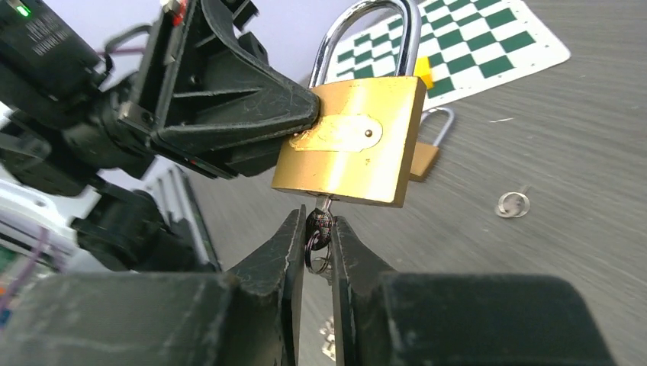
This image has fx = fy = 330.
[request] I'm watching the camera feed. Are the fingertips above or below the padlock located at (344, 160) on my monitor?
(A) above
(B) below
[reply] (B) below
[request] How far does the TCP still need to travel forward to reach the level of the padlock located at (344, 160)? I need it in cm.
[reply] 1.1 cm.
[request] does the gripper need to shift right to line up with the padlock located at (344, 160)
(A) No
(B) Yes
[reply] (B) Yes
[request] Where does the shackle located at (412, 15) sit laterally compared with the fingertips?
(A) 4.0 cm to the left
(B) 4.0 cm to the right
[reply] (B) 4.0 cm to the right
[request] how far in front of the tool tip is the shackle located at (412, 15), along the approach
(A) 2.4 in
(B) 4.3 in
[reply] (A) 2.4 in
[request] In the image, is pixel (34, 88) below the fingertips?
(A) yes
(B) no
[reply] (B) no
